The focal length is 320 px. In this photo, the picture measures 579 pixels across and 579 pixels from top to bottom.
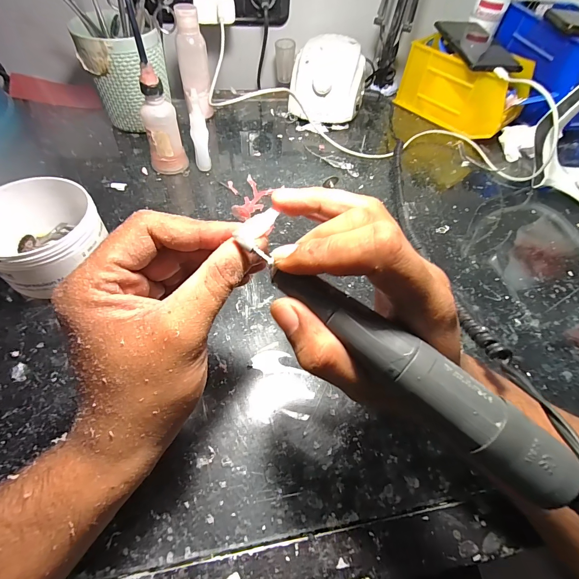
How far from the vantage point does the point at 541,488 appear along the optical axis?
11.8 centimetres

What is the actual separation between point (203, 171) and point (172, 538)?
36.3 cm

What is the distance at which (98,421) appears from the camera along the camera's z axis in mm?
147

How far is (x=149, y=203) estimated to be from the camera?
0.361 m

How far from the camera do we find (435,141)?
48.5 centimetres

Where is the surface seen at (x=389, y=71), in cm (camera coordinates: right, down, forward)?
(16.5, -35.8, 52.8)

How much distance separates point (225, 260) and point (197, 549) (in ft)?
0.584

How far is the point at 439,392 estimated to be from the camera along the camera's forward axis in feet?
0.418

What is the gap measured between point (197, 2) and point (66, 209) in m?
0.309

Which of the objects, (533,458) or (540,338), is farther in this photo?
(540,338)

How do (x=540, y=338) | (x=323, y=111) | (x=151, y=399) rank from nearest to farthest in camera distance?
(x=151, y=399)
(x=540, y=338)
(x=323, y=111)

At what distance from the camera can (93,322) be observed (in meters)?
0.140

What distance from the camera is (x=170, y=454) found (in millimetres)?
220

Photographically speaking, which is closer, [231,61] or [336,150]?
[336,150]

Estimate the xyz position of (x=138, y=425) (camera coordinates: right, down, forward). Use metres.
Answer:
(-0.070, 0.063, 0.149)

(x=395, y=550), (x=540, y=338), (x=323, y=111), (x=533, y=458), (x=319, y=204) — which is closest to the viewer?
(x=533, y=458)

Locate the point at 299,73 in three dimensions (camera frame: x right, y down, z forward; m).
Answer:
(0.015, -0.304, 0.452)

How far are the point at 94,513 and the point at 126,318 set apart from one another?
0.299 feet

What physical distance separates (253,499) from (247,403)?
0.205 ft

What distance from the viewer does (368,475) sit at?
0.223 m

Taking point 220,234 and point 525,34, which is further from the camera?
point 525,34

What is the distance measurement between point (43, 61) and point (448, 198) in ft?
1.985

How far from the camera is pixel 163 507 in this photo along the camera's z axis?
0.204m
